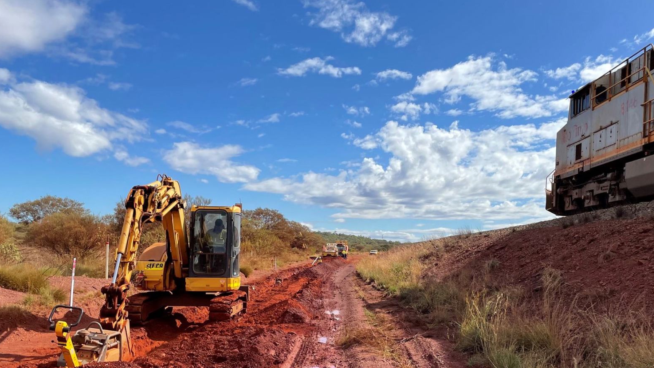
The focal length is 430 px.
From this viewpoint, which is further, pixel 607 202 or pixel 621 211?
pixel 607 202

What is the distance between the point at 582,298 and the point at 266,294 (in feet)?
39.5

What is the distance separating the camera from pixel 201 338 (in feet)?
28.6

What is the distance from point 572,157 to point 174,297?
15.0 metres

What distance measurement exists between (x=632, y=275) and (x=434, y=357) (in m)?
4.17

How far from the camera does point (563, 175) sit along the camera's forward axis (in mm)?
16867

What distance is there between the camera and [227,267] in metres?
10.5

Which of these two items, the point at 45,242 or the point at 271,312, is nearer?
the point at 271,312

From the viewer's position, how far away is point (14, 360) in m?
7.30

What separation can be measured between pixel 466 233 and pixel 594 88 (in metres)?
10.5

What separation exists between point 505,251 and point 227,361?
10725mm

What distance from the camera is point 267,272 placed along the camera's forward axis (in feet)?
98.2

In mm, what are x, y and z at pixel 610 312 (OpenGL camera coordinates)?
(4832, -2185, -7018)

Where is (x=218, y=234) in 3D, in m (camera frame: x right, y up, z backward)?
(-2.62, -1.23, -10.75)

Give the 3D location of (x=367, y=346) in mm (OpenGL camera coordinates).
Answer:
(757, -3030, -7975)

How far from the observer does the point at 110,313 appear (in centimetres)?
724

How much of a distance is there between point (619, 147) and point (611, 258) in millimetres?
5966

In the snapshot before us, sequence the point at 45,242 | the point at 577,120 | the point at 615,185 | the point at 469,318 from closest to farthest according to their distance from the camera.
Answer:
the point at 469,318, the point at 615,185, the point at 577,120, the point at 45,242

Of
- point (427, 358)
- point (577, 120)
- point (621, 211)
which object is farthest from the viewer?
point (577, 120)

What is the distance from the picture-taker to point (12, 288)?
12159 millimetres

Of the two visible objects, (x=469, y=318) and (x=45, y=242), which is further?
(x=45, y=242)

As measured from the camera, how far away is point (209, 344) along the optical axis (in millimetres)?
7767

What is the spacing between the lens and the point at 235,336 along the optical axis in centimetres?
843
